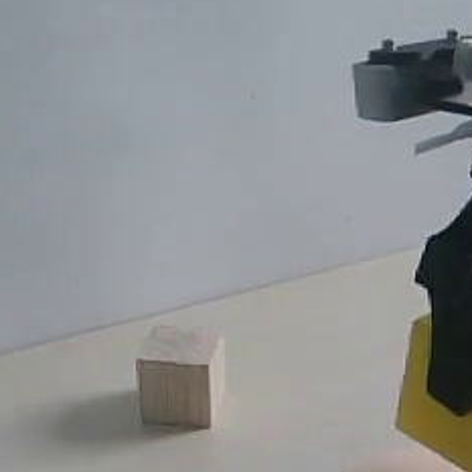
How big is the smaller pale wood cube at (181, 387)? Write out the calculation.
Real span ≈ 6.6 cm
Opposite edges: (181, 329), (181, 426)
Apparent span = 426 - 329 = 97 px
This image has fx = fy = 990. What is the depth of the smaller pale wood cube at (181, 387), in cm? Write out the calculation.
Depth = focal length × real span / apparent span = 990 × 6.6 / 97 = 67.4 cm
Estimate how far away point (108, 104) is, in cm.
71.0
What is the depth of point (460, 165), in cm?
90.3
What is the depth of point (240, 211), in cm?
80.7
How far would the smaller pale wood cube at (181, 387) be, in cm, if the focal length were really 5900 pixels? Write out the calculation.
Depth = focal length × real span / apparent span = 5900 × 6.6 / 97 = 401.4 cm
